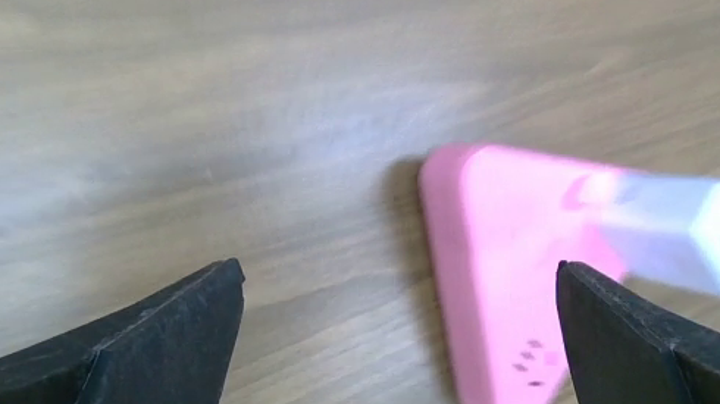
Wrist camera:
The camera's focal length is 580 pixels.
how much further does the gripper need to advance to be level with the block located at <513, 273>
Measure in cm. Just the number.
5.2
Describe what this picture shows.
A blurry close-up from a gripper's camera shows a pink object with rounded corners and a pale bluish-white piece on it, resting on a brownish-grey wood-grain surface, with two dark gripper fingers at the bottom.
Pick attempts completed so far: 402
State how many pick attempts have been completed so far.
402 pick attempts
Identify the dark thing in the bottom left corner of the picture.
It is one of the gripper's fingers.
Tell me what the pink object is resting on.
The pink object is resting on a wood-grain surface.
